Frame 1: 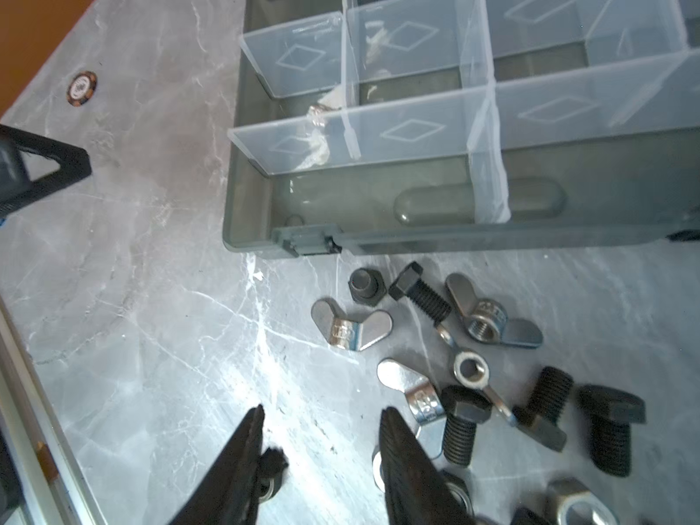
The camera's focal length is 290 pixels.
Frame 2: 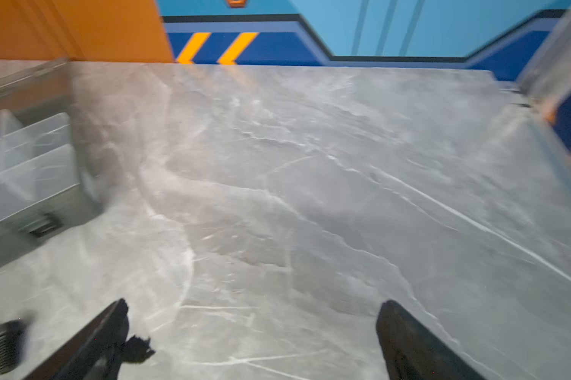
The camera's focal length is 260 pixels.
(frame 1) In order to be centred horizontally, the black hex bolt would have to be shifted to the left.
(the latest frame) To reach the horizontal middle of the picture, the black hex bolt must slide right.
